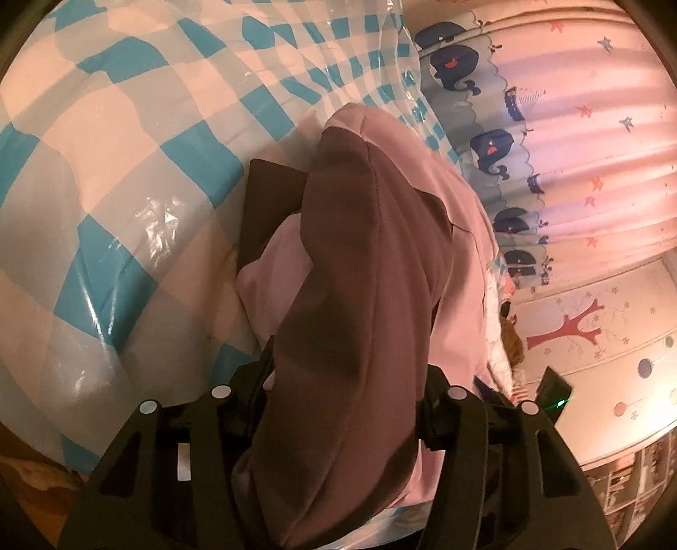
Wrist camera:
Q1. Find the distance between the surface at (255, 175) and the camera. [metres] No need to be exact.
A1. 0.17

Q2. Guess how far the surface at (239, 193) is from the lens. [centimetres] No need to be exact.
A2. 16

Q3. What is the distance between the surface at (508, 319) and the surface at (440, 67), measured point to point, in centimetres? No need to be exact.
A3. 147

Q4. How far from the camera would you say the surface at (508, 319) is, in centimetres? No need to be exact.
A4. 141

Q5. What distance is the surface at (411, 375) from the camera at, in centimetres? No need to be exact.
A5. 8

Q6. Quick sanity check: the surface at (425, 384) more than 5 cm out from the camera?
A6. Yes

